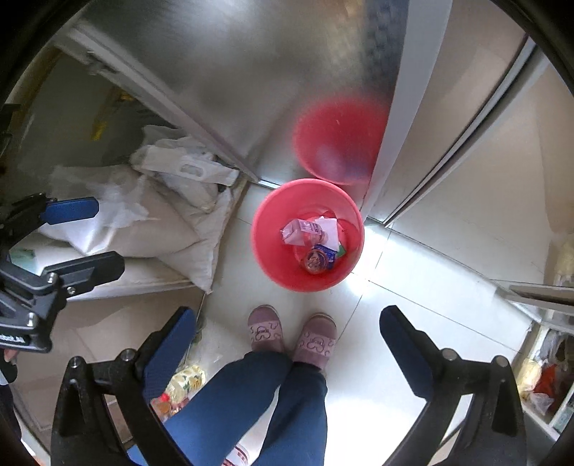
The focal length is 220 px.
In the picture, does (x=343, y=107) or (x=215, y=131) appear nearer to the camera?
(x=343, y=107)

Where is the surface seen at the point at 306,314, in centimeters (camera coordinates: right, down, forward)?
(5.5, 21.3, 64.7)

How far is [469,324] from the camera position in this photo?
1.742 ft

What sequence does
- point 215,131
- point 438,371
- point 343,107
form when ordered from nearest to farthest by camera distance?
point 438,371
point 343,107
point 215,131

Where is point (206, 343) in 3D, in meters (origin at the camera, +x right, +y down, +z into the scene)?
(-0.311, 0.370, 0.719)

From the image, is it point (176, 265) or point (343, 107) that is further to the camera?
point (176, 265)

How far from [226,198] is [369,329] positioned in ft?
1.871

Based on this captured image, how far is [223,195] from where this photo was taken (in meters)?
0.557

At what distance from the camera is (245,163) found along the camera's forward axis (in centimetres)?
47.1

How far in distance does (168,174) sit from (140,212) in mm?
112

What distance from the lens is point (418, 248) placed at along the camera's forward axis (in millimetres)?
599

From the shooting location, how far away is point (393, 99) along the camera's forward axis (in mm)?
141

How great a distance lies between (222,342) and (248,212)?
1.539 ft

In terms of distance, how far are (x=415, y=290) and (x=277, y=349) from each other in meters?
0.465

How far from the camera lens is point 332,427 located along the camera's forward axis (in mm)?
599

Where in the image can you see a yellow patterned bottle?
(183, 384)

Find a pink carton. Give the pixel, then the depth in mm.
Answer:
[303, 229], 514 mm

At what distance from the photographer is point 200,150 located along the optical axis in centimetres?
43.6

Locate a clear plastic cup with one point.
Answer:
(316, 259)

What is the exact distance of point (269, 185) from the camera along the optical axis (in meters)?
0.619
